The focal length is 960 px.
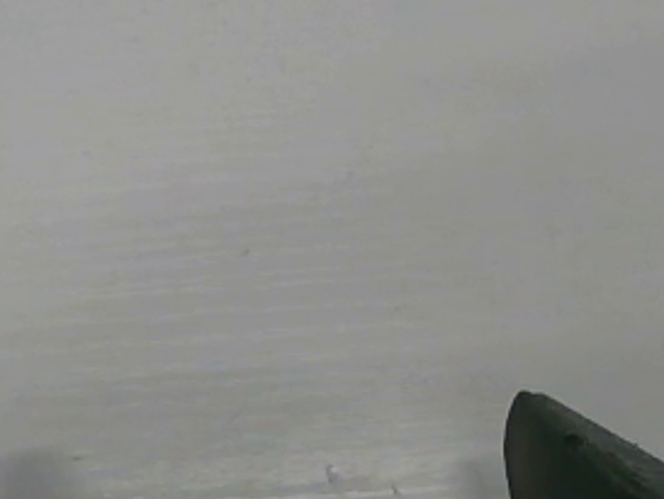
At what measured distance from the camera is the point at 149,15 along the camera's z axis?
0.215 meters

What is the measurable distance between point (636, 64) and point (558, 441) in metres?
0.113

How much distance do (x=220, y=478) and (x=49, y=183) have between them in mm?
72

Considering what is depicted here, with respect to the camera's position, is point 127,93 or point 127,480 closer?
point 127,480

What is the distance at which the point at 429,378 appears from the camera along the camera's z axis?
18.4 centimetres

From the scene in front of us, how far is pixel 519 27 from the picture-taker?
21.5 centimetres

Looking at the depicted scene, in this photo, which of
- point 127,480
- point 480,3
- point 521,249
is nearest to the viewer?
point 127,480

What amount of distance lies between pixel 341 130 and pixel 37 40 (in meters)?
0.072

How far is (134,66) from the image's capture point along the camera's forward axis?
0.210 metres

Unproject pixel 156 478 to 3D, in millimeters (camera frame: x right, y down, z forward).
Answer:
(-33, 43, 175)

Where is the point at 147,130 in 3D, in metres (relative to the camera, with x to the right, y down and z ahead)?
(-0.040, -0.025, 0.203)

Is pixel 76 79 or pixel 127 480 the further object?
pixel 76 79

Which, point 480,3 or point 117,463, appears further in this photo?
point 480,3

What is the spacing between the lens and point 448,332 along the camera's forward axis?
18.8cm

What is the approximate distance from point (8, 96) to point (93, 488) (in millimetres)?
89

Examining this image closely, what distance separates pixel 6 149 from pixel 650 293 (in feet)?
0.446

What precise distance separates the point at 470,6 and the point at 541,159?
0.040 meters

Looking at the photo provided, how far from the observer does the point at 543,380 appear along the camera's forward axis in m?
0.184

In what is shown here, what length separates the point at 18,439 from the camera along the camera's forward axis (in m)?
0.177

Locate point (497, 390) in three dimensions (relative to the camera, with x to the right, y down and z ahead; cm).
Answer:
(3.1, 2.7, 18.3)

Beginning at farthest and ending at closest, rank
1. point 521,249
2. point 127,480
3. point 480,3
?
point 480,3, point 521,249, point 127,480

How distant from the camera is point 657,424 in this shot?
18.1cm

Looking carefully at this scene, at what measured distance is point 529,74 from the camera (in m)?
0.211
